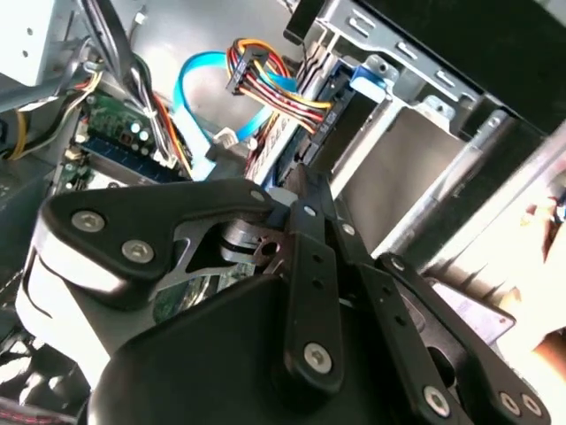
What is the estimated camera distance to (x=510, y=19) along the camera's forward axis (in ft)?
0.45

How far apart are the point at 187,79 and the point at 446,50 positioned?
0.771ft

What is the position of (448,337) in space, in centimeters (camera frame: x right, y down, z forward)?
(4.6, 3.5, 9.7)

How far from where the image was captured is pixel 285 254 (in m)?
0.10

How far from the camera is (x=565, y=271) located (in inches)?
13.89

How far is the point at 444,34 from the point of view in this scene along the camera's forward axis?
139 mm

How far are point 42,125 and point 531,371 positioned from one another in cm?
76.0

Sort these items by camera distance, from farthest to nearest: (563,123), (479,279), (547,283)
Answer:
(479,279)
(547,283)
(563,123)

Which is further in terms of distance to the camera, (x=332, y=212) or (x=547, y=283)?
(x=547, y=283)

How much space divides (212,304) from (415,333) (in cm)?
4.8

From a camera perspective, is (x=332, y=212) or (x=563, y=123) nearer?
(x=332, y=212)

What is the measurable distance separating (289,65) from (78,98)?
0.18 m

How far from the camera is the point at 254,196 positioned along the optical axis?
11.3 cm

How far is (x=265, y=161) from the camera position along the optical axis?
197 mm

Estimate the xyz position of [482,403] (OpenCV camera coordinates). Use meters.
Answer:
(0.046, 0.044, 0.080)

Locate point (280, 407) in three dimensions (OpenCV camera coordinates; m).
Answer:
(0.000, 0.034, 0.061)

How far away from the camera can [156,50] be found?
0.991 ft

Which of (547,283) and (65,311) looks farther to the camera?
(547,283)

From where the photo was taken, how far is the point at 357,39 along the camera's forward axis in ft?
0.48

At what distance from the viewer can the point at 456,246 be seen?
1.314 feet

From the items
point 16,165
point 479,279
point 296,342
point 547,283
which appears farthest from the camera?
point 479,279

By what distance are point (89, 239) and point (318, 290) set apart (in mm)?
50
